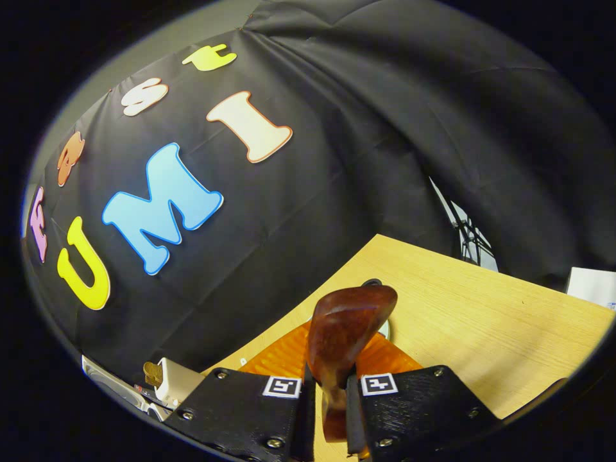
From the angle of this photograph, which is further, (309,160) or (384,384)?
(309,160)

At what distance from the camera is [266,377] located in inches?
2.49

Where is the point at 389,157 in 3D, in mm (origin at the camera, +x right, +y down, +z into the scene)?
(250, -266, 578)

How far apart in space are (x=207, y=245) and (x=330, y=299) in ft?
1.78

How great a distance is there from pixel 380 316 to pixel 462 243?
0.92 m

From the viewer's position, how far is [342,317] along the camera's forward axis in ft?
0.21

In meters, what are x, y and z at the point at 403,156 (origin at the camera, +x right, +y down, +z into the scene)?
(0.300, -0.274, 0.573)

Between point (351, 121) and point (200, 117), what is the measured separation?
0.49 m

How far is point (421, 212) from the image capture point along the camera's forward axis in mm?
605

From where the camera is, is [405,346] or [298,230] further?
[298,230]

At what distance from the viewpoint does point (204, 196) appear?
20.49 inches

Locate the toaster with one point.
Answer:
(176, 378)

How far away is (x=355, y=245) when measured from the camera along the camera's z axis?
0.63m

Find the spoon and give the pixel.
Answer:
[346,330]

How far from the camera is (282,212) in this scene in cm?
57.3

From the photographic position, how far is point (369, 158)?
58.5cm

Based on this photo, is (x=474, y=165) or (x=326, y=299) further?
(x=474, y=165)

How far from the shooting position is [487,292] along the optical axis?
201mm

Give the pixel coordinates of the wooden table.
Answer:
(493, 321)

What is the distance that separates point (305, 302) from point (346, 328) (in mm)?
468
